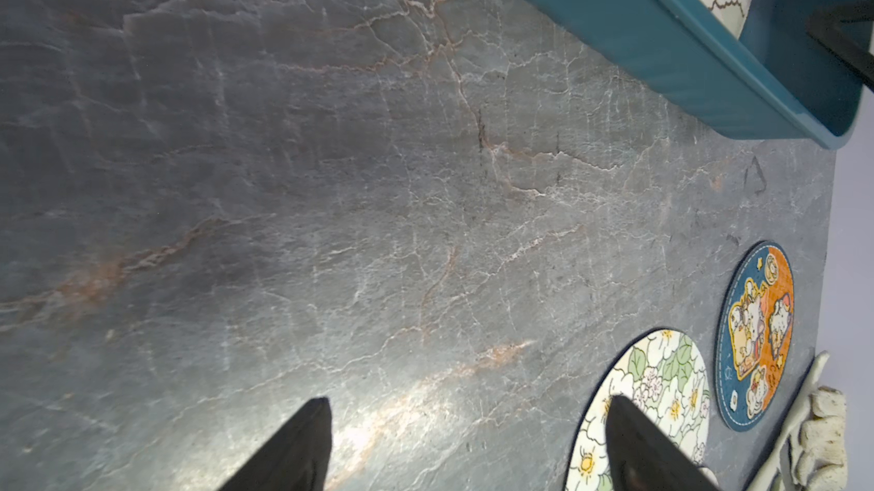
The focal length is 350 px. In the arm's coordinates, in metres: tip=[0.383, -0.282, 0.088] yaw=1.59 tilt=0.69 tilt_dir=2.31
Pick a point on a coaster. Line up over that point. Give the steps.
Coaster: at (757, 312)
Spot straight below the gripper: (377, 340)
Offset right in the image ~ 0.379 m
Offset up in the image ~ -0.043 m, after correcting for the viewing angle (in raw pixels, the point is above the landing spot)
Image right, in the arm's axes = (cos(yaw), sin(yaw)) = (cos(1.59), sin(1.59)) = (-0.019, 1.000)
Image up, in the arm's axes = (-sin(yaw), cos(yaw)) = (-1.000, -0.019)
Move = offset right * image right + offset up * image up = 0.379 * (-0.019, 1.000) + (-0.043) * (-1.000, -0.019) = (0.036, 0.380) m
Target = tip + move = (0.383, -0.282) + (0.036, 0.380) = (0.419, 0.098) m
Length of the move = sqrt(0.036**2 + 0.380**2) = 0.382 m
Already lined up (within 0.02 m)? 0.382 >= 0.02, so no
